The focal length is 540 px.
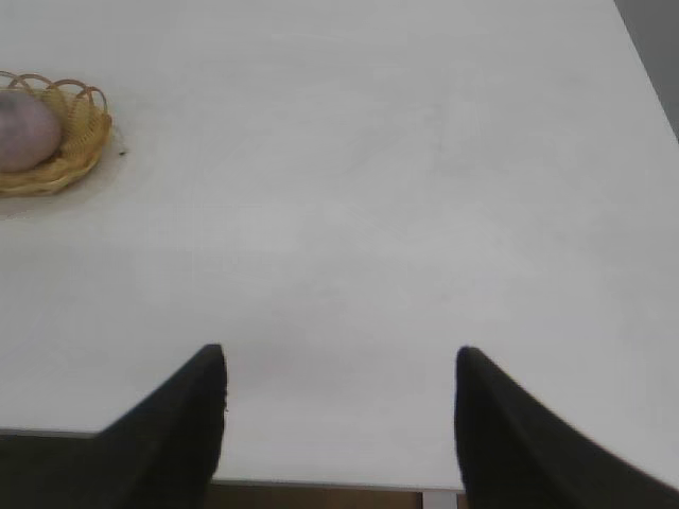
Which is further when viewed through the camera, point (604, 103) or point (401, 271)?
point (604, 103)

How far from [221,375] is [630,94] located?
523mm

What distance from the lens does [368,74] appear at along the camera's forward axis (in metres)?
0.529

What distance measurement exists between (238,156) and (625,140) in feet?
1.095

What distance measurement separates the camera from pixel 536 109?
49.9cm

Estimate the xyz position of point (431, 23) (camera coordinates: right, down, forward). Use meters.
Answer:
(0.094, -0.234, 0.582)

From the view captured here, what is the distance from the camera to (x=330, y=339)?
357 mm

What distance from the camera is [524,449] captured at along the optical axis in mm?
83

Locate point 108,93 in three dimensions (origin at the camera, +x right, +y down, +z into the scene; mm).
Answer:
(-216, -138, 506)

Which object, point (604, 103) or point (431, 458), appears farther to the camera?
point (604, 103)

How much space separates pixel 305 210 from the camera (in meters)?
0.424

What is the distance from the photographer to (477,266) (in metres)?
0.393

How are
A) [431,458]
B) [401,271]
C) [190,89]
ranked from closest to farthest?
[431,458] < [401,271] < [190,89]

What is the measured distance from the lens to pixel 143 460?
76 mm

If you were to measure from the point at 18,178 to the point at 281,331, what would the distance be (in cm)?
23.0

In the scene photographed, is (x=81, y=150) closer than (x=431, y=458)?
No

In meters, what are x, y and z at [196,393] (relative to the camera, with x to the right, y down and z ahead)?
(-0.026, 0.027, 0.098)

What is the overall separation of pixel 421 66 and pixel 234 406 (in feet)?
1.217

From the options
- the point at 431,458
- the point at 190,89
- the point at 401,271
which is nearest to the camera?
the point at 431,458

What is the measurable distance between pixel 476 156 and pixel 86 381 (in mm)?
338

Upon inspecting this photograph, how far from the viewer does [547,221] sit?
420 millimetres

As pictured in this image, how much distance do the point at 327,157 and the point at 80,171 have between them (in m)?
0.192

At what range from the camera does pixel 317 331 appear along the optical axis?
0.360m
